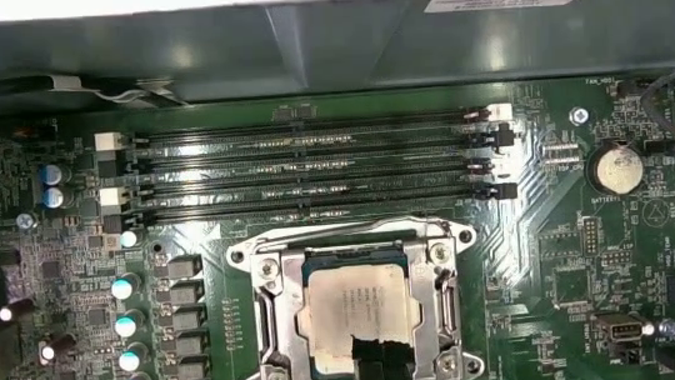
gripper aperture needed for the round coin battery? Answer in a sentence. The true width of the round coin battery is 0.023 meters.
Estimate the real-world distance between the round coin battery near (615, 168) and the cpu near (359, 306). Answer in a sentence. The Euclidean distance from the round coin battery to the cpu measures 0.121 meters.
